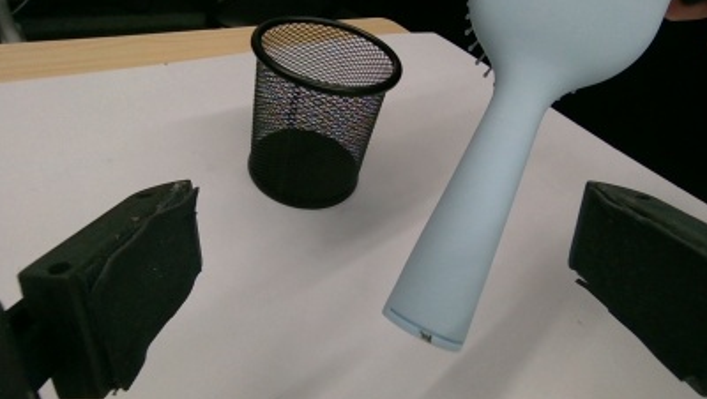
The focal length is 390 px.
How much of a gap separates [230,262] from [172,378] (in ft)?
0.22

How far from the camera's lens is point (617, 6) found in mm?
129

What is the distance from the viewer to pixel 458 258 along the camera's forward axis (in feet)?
0.42

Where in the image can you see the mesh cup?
(317, 106)

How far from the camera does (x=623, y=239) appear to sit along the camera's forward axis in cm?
7.7

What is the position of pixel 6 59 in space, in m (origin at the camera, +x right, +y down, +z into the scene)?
(-0.302, -0.122, 0.336)

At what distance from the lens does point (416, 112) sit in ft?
1.31

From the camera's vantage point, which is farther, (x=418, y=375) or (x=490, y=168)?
(x=418, y=375)

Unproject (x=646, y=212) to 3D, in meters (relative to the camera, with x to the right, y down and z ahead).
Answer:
(0.058, 0.003, 0.074)

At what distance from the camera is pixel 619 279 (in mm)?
78

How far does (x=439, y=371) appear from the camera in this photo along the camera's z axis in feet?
0.69

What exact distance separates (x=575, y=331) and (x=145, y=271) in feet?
0.89

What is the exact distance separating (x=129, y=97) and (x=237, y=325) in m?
0.22

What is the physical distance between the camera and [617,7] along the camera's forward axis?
12.9 cm

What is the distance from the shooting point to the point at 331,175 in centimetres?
25.5

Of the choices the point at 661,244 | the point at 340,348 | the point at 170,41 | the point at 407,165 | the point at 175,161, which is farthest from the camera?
the point at 170,41

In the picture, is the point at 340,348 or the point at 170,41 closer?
the point at 340,348

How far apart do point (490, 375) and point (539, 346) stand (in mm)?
45
